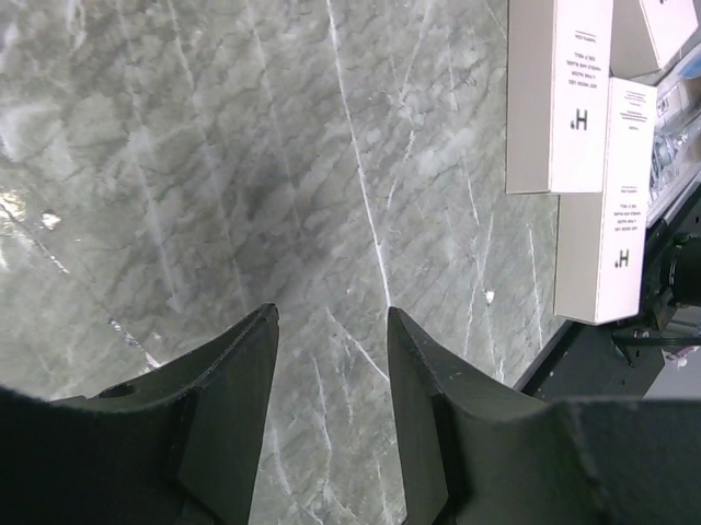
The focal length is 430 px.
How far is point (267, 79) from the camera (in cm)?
19.6
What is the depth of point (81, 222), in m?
0.166
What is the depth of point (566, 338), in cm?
33.9
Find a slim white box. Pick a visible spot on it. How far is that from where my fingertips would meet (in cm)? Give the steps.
Where the fingertips would meet: at (331, 316), depth ≈ 14.9 cm
Slim white box: at (602, 226), depth ≈ 28.6 cm
Ahead = object depth − fingertip depth = 28.6 − 14.9 = 13.7 cm
Right of the fingertips ≈ 17.7 cm
Down from the fingertips ≈ -4.3 cm
Distance = √(ahead² + right² + down²) = √(13.7² + 17.7² + (-4.3)²) = 22.8 cm
